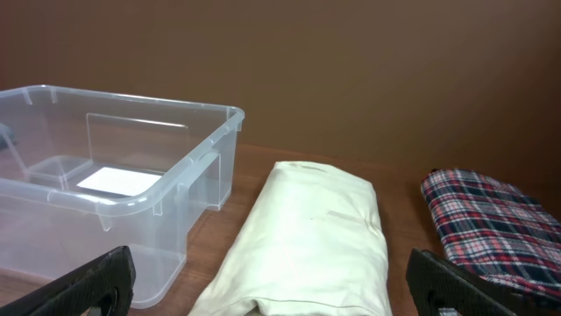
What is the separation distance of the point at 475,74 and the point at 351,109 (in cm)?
22.6

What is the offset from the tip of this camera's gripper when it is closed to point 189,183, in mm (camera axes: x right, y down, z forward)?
(-91, -7, 200)

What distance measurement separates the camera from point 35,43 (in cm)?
65.6

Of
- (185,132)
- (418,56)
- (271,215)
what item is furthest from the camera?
(418,56)

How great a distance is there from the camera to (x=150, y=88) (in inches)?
25.50

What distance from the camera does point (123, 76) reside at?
25.54 inches

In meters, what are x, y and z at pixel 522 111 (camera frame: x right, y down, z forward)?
(0.452, -0.085, 0.519)

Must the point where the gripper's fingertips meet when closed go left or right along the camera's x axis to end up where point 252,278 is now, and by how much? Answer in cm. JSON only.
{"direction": "left", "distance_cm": 2.3}

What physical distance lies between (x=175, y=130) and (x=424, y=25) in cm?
46.3

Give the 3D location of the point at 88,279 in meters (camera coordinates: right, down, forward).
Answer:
(-0.048, 0.031, 0.071)

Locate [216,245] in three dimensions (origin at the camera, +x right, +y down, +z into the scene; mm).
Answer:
(-78, 113, 363)

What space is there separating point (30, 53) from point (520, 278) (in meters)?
0.995

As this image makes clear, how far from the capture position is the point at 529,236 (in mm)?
351

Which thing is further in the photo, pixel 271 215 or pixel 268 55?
pixel 268 55

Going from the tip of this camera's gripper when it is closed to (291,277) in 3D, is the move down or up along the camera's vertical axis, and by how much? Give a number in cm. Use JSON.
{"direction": "down", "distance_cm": 7.7}

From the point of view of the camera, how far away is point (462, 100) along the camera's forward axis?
1.746 feet

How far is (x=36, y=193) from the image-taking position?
21.2cm

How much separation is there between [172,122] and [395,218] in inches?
15.17

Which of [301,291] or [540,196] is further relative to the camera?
[540,196]

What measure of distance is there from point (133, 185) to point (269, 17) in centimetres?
38.7

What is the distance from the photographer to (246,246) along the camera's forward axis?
0.306 meters

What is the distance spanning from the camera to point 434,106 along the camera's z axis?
0.546 metres

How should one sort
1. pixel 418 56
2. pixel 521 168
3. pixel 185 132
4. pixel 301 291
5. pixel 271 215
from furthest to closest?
pixel 521 168
pixel 418 56
pixel 185 132
pixel 271 215
pixel 301 291

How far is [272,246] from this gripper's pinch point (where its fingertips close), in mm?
212

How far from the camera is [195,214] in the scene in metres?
0.367

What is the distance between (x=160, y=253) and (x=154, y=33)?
49.8 centimetres

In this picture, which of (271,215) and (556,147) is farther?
(556,147)
